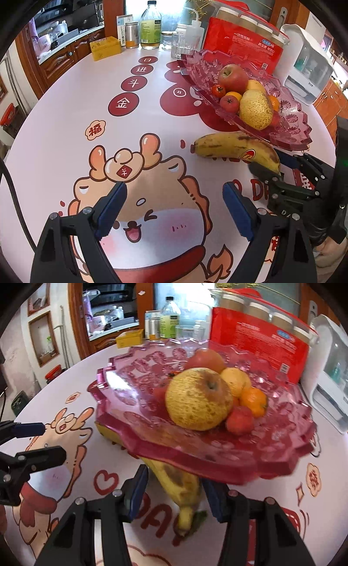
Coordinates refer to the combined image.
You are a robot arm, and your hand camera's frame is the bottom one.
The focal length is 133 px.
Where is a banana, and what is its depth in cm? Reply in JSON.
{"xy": [180, 485], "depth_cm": 9.6}
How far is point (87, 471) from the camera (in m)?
0.125
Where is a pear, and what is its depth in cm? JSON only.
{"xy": [198, 398], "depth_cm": 11.0}
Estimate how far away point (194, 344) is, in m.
0.221
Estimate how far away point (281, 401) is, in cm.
14.1
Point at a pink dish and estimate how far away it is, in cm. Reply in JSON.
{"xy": [122, 385], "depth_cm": 14.0}
